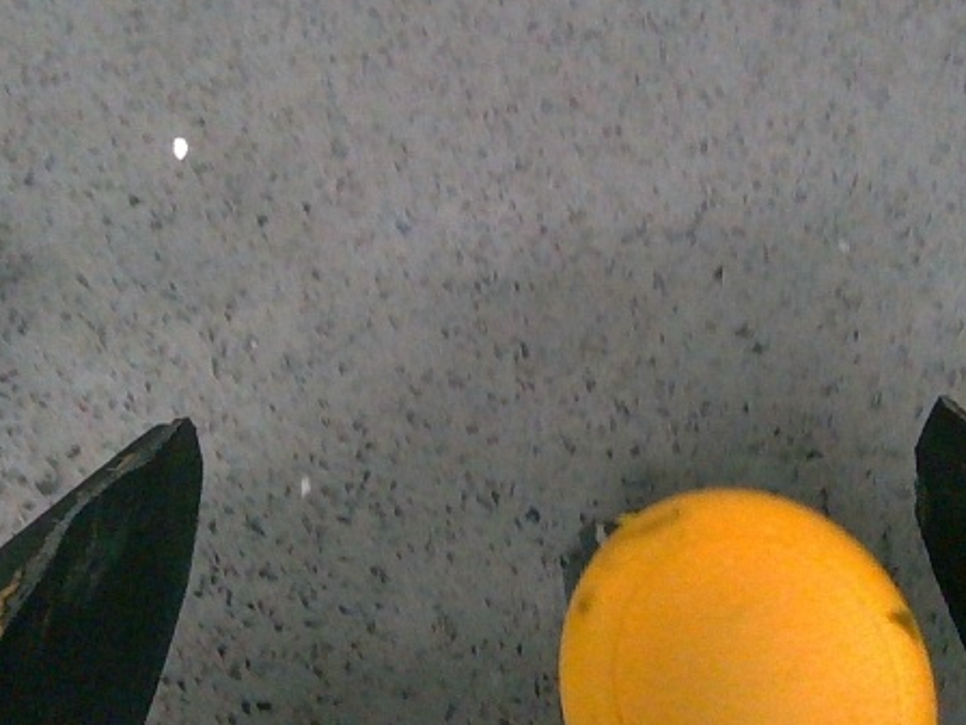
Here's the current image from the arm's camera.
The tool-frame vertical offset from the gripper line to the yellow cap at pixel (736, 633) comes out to 0.7 centimeters down.
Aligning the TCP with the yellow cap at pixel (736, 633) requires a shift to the right.
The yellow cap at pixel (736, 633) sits 8.5 centimeters from the camera.
